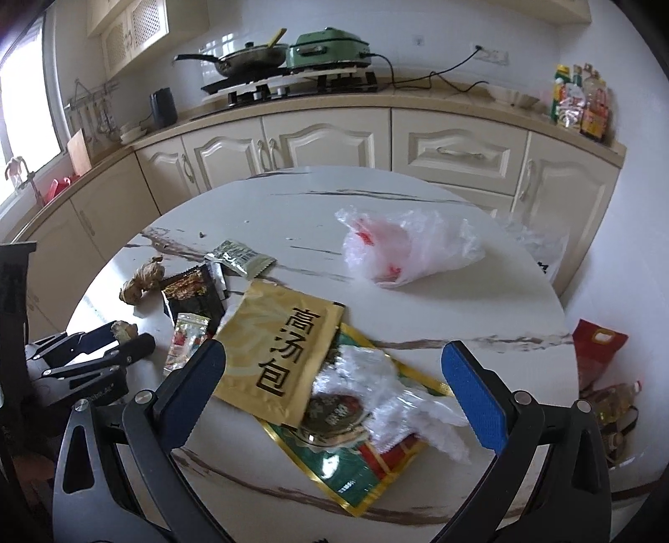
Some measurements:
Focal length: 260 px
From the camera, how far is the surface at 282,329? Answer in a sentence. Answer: Along the camera's viewing axis, the surface at 282,329 is 16.9 cm out.
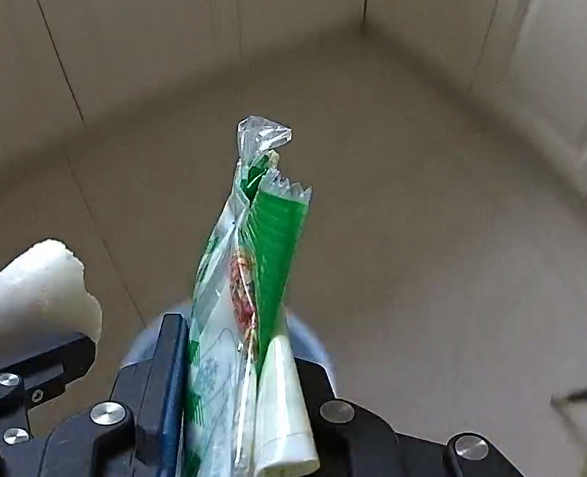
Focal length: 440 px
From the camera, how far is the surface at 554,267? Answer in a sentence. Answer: Along the camera's viewing axis, the surface at 554,267 is 82.1 cm out.
